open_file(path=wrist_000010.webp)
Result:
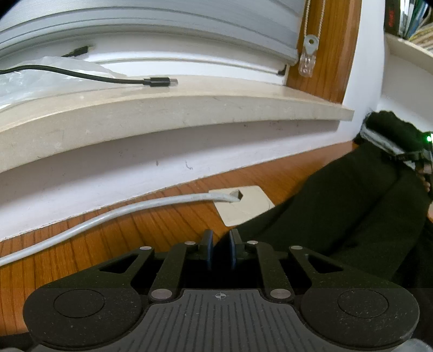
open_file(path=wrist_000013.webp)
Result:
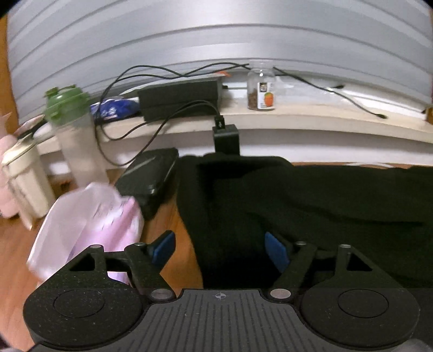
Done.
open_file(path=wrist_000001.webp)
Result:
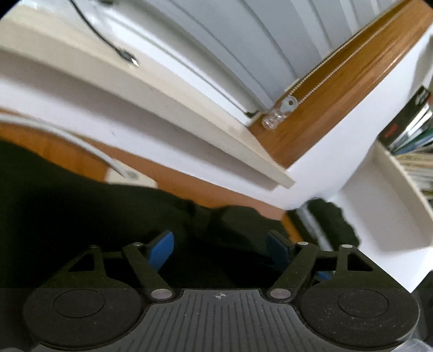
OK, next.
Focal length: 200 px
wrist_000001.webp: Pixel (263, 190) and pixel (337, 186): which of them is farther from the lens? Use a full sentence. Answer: Of pixel (263, 190) and pixel (337, 186), the camera is farther from pixel (337, 186).
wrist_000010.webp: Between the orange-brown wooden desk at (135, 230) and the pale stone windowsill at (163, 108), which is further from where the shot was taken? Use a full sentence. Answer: Checking the pale stone windowsill at (163, 108) against the orange-brown wooden desk at (135, 230), the farther from the camera turns out to be the orange-brown wooden desk.
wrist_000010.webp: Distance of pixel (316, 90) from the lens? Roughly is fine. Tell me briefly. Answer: The camera is separated from pixel (316, 90) by 14 inches.
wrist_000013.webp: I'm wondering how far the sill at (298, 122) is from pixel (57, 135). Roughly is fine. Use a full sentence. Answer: distance from pixel (57, 135) to the sill at (298, 122) is roughly 16 inches
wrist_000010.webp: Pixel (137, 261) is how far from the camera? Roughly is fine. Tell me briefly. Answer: The image puts pixel (137, 261) at a depth of 3 inches.
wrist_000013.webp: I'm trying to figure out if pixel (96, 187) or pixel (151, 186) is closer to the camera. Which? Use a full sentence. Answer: Looking at pixel (96, 187) and pixel (151, 186), the camera sits closer to pixel (96, 187).
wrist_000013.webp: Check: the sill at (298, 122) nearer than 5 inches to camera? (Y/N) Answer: N
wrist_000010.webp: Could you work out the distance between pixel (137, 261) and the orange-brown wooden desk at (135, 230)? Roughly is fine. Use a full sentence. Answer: The Euclidean distance from pixel (137, 261) to the orange-brown wooden desk at (135, 230) measures 4 inches.
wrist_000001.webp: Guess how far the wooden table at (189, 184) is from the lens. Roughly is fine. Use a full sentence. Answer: The z-distance from the camera to the wooden table at (189, 184) is 13 inches.
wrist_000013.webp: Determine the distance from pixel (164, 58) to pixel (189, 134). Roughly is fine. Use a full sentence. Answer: In the real scene, pixel (164, 58) and pixel (189, 134) are separated by 7 inches, point to point.
